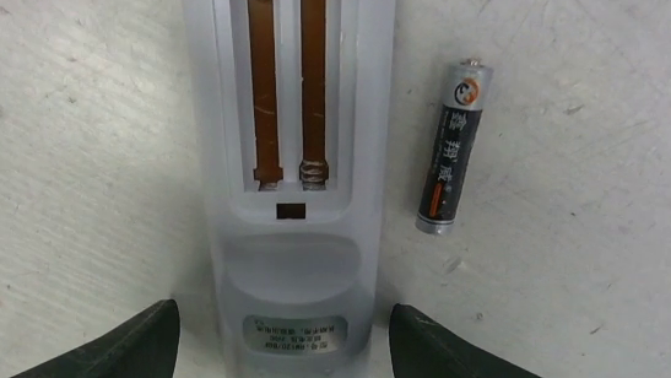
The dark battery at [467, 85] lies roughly 8.2 centimetres from the fingertips.
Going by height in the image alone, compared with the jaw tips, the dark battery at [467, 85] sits higher.
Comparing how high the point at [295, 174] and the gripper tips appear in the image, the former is higher.
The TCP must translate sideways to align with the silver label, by 0.3 centimetres to the left.
